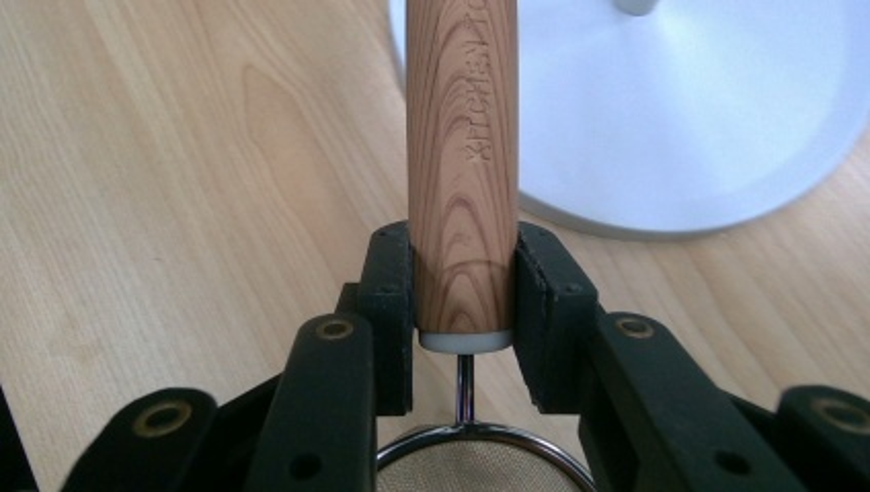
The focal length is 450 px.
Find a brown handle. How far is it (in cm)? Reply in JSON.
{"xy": [460, 29], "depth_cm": 8.6}
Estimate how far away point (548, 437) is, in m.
0.155
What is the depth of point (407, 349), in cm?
7.8
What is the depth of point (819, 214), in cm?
17.9
